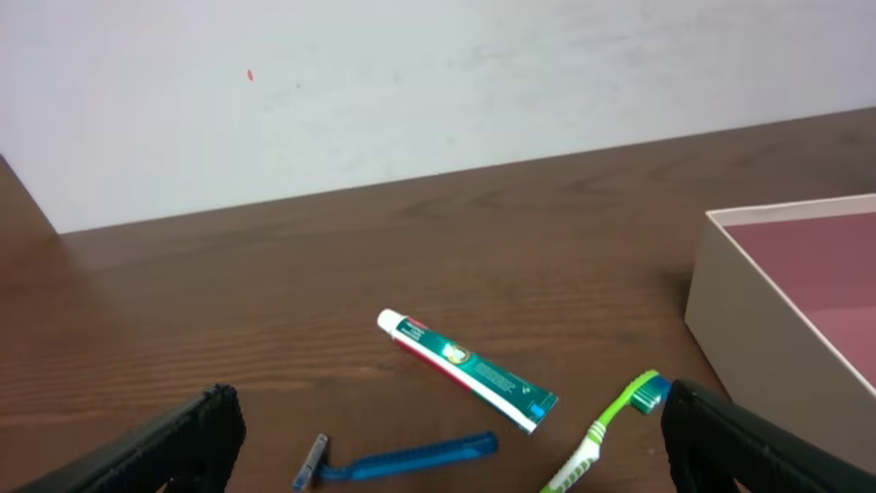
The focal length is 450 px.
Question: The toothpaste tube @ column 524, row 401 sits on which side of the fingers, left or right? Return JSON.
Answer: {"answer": "right"}

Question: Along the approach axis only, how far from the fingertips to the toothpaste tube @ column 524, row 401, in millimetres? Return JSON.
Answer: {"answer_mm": 134}

